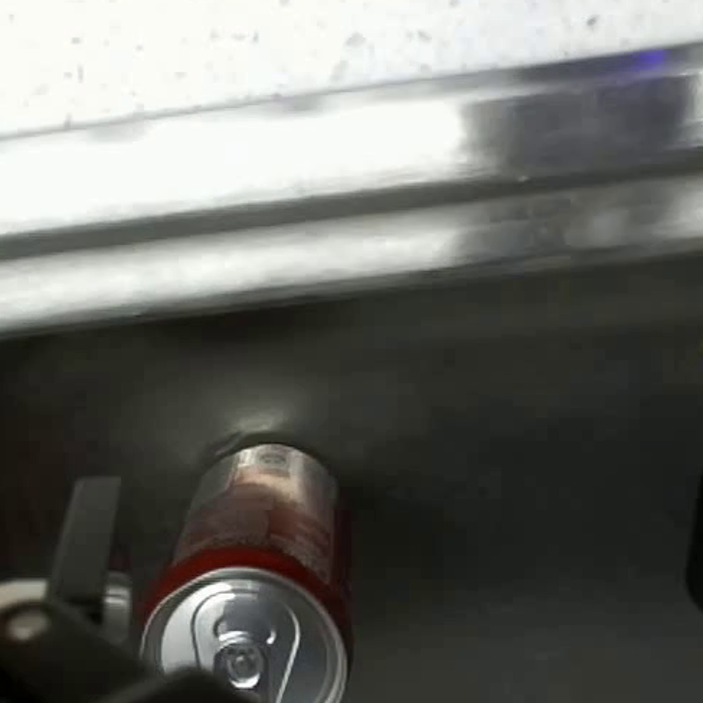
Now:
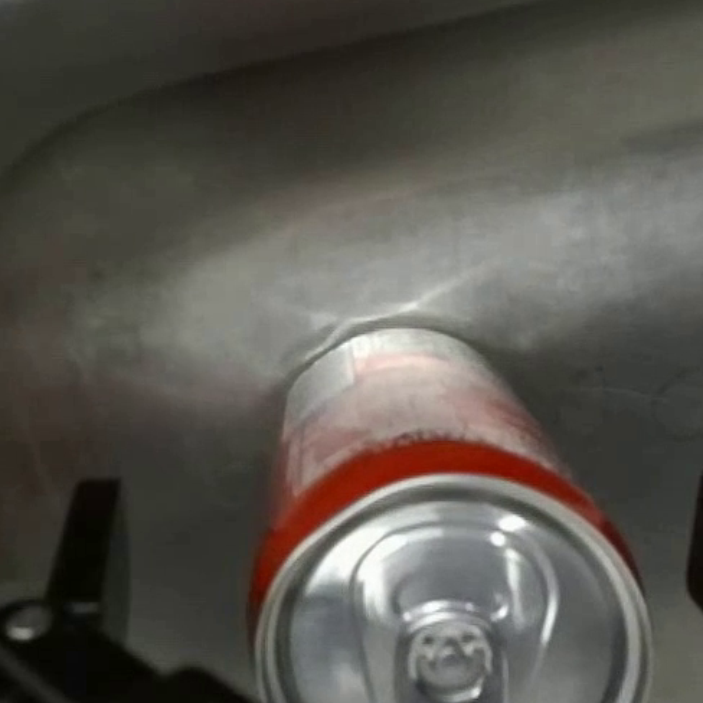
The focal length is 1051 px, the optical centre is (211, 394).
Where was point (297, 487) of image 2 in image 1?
[177, 557]
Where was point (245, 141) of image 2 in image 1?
[183, 320]
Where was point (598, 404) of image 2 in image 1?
[403, 502]
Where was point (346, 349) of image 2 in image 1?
[238, 456]
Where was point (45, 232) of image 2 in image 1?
[51, 367]
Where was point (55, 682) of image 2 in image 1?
on the gripper
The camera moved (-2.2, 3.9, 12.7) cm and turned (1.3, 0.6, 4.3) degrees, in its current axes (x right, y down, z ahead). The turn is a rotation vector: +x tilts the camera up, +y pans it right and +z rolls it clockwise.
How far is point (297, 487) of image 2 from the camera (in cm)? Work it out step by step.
In image 1: (177, 557)
Lens distortion: small
With the camera's turn undone = (177, 557) rotated by (-1.3, -0.6, -4.3) degrees = (179, 584)
Disparity in x = 179 - 297 = -118 px
Pixels from centre = 179 - 211 = -32 px
Depth = (focal length * move right - pixels from centre * move ahead) / disparity = (1051 * (-2.2) - (-32) * 12.7) / (-118) = (-2312.2 - (-406.4)) / (-118) = -1905.8 / (-118) = 16.2 cm
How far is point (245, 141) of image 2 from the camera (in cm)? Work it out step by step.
In image 1: (183, 320)
Lens distortion: small
With the camera's turn undone = (183, 320) rotated by (-1.3, -0.6, -4.3) degrees = (167, 347)
Disparity in y = 347 - 141 = 206 px
Pixels from centre = 347 - 394 = -47 px
Depth = (focal length * move down - pixels from centre * move ahead) / disparity = (1051 * 3.9 - (-47) * 12.7) / 206 = (4098.9 - (-596.9)) / 206 = 4695.8 / 206 = 22.8 cm
